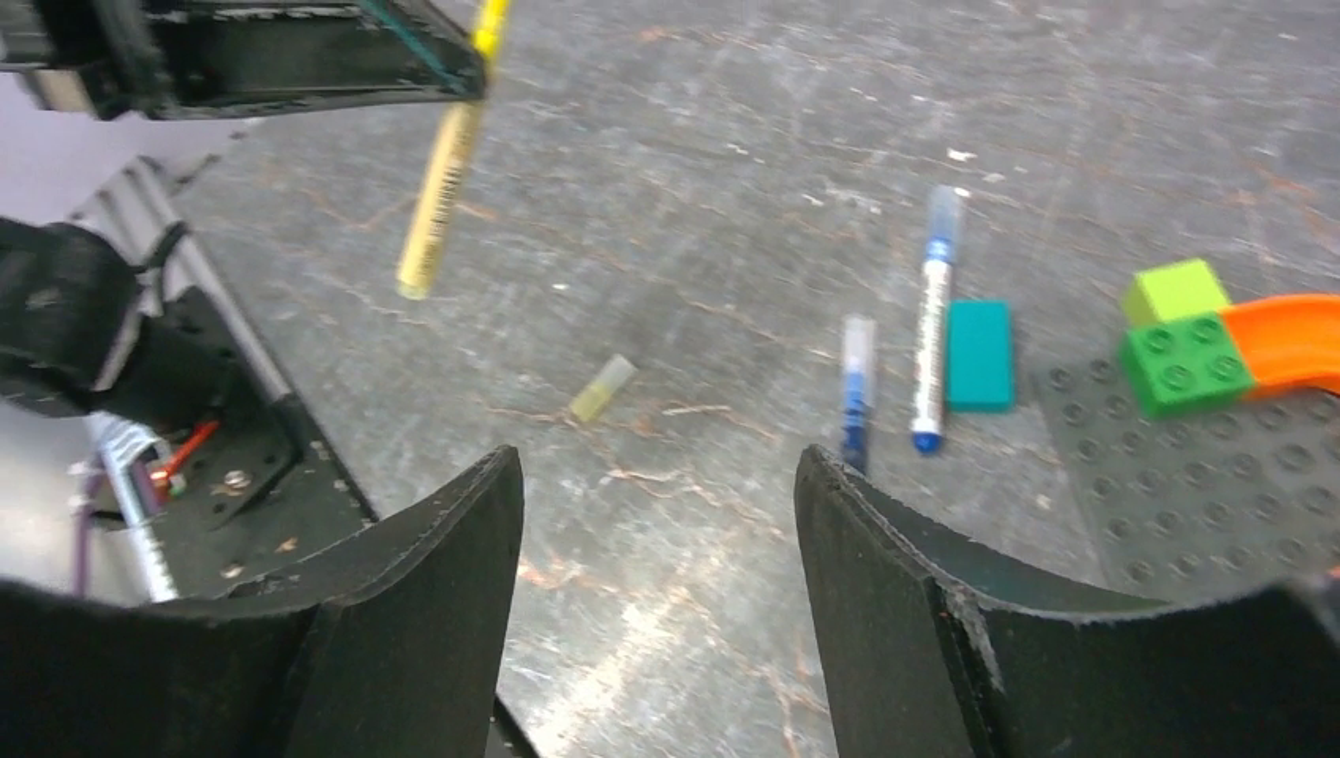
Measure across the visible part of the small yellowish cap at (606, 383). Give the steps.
True size ≈ 3.9 cm
Edge pixels: (577, 417), (628, 360)
Apparent size = √((628 - 577)² + (417 - 360)²) = 76 px
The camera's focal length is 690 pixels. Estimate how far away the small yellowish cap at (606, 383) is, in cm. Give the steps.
Distance from the camera = focal length × true size / apparent size = 690 × 3.9 / 76 = 35.4 cm
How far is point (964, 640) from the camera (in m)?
0.06
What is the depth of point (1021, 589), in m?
0.07
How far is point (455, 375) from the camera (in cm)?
39.3
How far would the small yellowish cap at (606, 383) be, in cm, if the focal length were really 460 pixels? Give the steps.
Distance from the camera = focal length × true size / apparent size = 460 × 3.9 / 76 = 23.6 cm
